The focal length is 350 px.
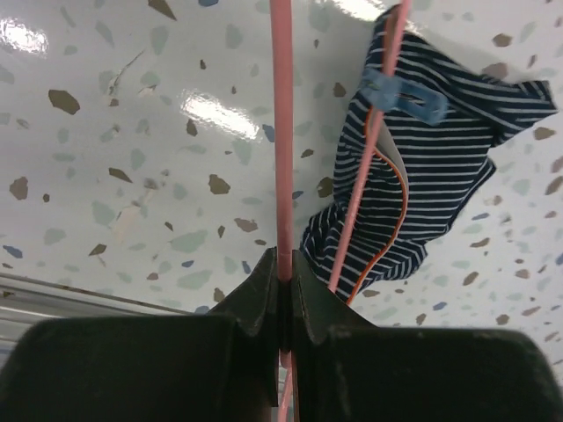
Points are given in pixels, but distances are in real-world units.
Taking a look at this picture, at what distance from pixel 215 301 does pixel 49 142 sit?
0.630 feet

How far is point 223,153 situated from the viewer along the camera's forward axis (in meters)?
0.258

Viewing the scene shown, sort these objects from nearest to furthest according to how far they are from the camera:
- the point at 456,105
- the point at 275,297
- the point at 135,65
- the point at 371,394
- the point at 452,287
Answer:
the point at 371,394, the point at 275,297, the point at 135,65, the point at 456,105, the point at 452,287

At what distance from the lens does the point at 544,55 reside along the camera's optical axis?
0.815ft

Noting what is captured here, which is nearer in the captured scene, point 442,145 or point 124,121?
point 124,121

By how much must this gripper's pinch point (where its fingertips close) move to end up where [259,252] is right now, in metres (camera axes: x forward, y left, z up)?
(0.162, 0.025, -0.015)

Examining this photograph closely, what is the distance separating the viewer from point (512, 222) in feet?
1.088

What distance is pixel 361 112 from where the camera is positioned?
0.232 m

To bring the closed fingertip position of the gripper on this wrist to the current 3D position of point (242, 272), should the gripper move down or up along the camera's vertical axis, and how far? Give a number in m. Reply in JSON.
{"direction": "down", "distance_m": 0.035}

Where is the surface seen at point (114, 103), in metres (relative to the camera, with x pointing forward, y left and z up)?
(0.230, 0.116, 0.076)

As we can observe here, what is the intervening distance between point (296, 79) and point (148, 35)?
9.7 centimetres

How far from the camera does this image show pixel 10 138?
234 mm

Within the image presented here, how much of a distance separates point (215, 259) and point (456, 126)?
0.224 metres

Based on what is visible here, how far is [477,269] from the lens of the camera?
0.361 meters

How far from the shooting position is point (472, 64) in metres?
0.245

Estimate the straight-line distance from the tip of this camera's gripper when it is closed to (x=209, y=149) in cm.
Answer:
13.8

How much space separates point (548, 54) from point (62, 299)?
0.447m

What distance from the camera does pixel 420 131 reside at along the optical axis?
0.839 ft

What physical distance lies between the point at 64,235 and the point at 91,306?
8.3cm

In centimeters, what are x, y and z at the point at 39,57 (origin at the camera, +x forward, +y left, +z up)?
(21.0, 15.3, 9.8)

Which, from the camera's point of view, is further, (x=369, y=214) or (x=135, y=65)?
(x=369, y=214)

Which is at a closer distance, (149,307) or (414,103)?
(414,103)

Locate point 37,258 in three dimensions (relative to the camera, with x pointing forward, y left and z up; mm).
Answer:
(287, 211, -35)

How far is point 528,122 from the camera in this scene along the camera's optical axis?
24.8cm

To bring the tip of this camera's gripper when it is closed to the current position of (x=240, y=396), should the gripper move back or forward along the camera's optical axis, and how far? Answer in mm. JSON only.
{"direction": "back", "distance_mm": 101}

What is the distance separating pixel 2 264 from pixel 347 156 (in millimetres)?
297

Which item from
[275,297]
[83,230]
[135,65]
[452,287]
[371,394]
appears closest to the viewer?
[371,394]
